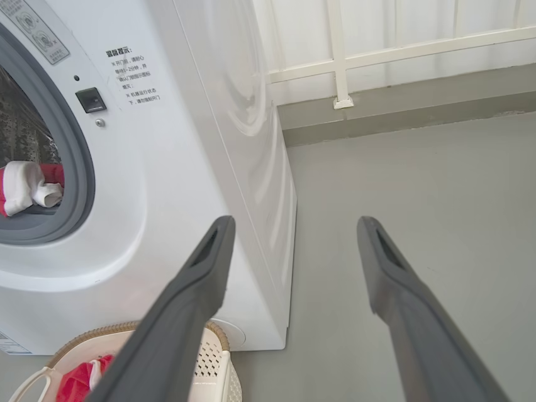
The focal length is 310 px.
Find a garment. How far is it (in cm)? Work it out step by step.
Position in the image: (27, 182)
Opposite edges: (20, 161), (31, 205)
Span in the image = sqrt((31 - 20)^2 + (205 - 161)^2) = 45 px
Physical span: about 6.7 cm
Depth = focal length * physical span / span in the image = 310 * 6.7 / 45 = 46.2 cm
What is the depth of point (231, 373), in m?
0.398
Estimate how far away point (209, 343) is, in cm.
44.7
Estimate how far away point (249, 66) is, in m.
0.496
